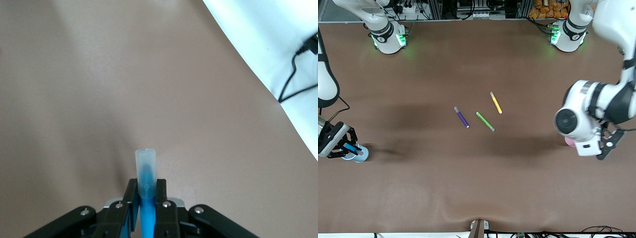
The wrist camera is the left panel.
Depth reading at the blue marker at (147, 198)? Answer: 14.3 centimetres
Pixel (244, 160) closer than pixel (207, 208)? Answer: no
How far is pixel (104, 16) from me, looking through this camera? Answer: 44.9 centimetres
